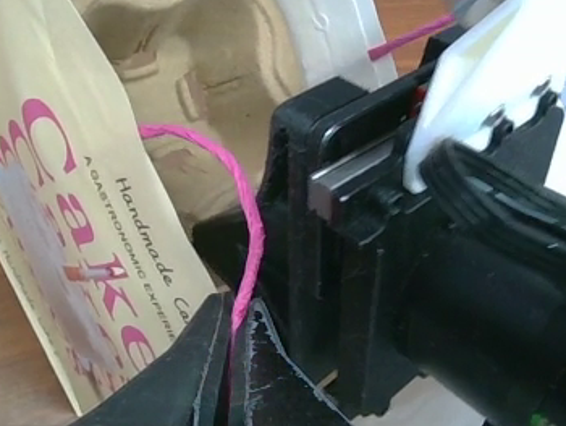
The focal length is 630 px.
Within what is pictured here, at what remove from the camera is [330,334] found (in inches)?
6.93

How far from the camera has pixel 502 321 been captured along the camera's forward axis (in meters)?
0.139

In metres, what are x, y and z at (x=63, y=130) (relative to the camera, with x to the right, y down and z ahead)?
(-0.069, -0.026, 0.197)

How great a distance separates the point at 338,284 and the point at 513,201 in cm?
4.8

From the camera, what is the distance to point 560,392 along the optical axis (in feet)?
0.431

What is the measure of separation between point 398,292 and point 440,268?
1.1 cm

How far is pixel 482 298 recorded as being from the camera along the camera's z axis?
5.58 inches

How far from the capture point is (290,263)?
6.20 inches

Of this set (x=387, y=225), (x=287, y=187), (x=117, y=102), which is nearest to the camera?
(x=387, y=225)

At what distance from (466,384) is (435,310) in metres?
0.019

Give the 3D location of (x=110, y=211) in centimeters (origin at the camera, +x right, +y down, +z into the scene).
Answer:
(-5.3, -0.1, 19.4)

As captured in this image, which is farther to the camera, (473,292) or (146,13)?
(146,13)

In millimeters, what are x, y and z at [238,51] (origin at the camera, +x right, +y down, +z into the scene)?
(-19, -69, 267)

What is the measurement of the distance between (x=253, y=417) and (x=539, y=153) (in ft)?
0.416

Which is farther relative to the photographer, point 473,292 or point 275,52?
point 275,52

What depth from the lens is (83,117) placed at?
189 mm

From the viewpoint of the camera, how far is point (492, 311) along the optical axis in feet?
0.460

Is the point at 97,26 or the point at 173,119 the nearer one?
the point at 97,26

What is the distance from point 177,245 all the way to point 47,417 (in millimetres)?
290

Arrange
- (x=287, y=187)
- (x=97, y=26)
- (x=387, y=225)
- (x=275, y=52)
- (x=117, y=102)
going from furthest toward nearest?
1. (x=275, y=52)
2. (x=97, y=26)
3. (x=117, y=102)
4. (x=287, y=187)
5. (x=387, y=225)

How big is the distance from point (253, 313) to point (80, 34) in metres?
0.101

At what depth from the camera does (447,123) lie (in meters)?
0.137

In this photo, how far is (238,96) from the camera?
275mm
